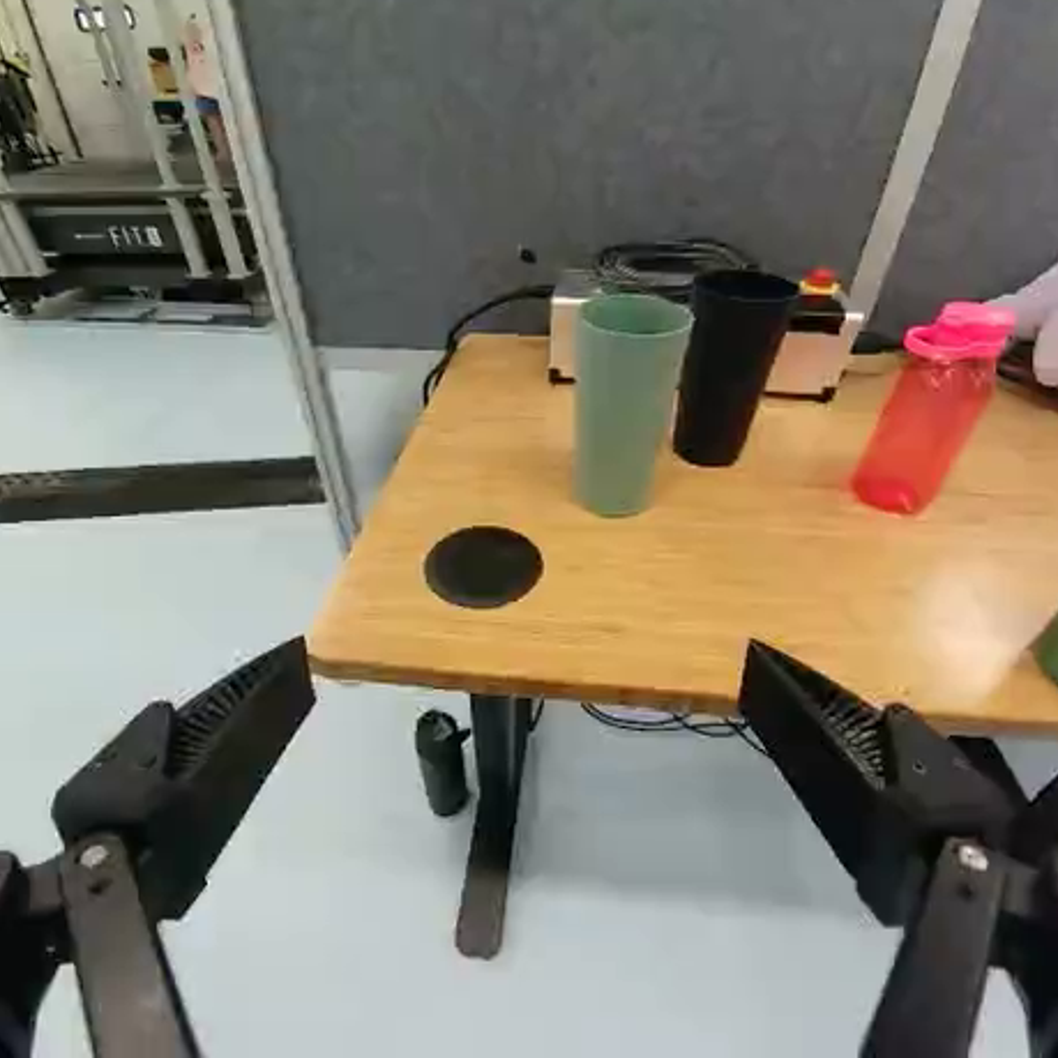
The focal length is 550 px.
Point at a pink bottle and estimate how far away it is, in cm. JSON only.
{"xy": [946, 383], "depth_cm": 41.9}
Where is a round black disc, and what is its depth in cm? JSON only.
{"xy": [478, 568], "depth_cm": 44.1}
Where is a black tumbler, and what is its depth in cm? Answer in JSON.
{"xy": [741, 307], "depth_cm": 44.7}
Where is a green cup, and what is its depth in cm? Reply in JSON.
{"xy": [616, 413], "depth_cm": 42.0}
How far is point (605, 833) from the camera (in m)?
0.92
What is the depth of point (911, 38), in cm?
60.6
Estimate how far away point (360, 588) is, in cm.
43.1
